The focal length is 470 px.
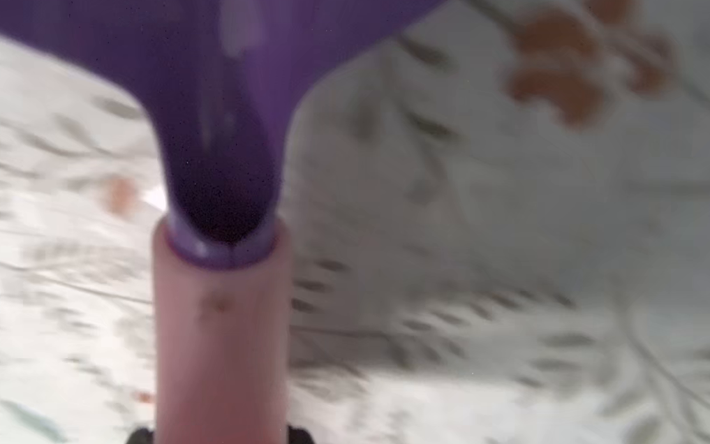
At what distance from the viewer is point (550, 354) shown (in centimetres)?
10.4

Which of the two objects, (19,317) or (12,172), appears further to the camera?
(19,317)

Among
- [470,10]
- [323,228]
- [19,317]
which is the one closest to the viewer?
[470,10]

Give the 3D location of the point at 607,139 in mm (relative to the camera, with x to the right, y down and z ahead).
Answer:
(35, -12, 81)

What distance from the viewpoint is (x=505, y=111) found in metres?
0.079

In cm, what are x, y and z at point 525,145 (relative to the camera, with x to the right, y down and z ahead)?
(2.5, -1.1, 8.2)

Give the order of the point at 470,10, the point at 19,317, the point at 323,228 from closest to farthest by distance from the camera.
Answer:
the point at 470,10 < the point at 323,228 < the point at 19,317

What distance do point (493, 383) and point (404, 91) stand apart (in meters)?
0.062

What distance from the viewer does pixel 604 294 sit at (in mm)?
96

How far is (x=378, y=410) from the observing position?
117 mm

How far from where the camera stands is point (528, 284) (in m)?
0.096

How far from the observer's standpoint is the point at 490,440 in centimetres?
11.8

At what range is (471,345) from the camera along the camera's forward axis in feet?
0.342

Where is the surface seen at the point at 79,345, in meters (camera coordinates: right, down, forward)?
(-0.074, 0.032, 0.116)

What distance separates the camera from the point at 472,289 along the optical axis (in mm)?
97

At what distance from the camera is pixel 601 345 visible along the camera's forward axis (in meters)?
0.102

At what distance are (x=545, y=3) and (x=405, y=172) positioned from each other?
1.16 inches

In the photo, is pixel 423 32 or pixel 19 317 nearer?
pixel 423 32

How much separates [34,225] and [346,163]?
7.4 centimetres

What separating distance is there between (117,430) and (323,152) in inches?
4.27

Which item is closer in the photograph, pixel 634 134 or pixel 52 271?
pixel 634 134

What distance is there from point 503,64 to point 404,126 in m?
0.016
